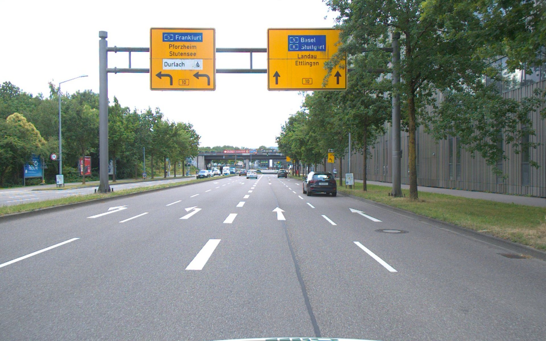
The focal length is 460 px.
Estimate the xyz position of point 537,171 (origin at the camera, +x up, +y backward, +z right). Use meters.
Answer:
(-0.16, -22.47, 12.75)

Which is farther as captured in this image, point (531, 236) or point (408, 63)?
point (408, 63)

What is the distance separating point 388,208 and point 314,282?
13.0 meters

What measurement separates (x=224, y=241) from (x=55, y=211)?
8.57m

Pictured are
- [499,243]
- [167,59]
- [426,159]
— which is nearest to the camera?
[499,243]

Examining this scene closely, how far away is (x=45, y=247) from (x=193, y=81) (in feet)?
49.4

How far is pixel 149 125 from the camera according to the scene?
257 ft

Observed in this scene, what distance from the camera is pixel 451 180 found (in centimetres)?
3287

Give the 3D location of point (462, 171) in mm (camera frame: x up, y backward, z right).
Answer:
(-259, -30922, 12467)

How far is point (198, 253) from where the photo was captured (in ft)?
27.1

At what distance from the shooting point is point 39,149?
5575 centimetres

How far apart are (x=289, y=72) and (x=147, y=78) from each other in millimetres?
6995

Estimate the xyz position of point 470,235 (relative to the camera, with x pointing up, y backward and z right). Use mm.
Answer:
(-1566, -11168, 4699)

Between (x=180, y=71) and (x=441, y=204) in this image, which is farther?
(x=180, y=71)

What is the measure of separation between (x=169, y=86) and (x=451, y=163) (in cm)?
2081

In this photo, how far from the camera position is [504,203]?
1826 cm

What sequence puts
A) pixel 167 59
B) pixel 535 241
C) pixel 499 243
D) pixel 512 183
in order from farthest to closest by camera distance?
pixel 512 183
pixel 167 59
pixel 499 243
pixel 535 241

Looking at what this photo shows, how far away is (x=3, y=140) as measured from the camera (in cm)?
4579

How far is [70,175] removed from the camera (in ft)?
211

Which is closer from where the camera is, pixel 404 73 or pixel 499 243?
pixel 499 243

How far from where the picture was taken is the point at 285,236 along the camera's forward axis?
10.5 meters

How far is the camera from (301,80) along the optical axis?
22.9 meters

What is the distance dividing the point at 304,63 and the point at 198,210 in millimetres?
9976
